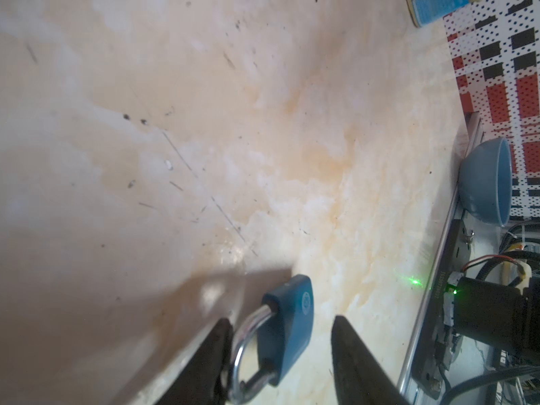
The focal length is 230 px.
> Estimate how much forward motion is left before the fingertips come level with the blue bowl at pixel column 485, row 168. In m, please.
0.215 m
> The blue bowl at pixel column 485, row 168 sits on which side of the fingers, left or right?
Right
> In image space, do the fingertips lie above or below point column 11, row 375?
Above
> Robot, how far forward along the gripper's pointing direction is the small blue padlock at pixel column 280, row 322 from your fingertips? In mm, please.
7 mm
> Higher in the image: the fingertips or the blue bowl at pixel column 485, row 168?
The blue bowl at pixel column 485, row 168
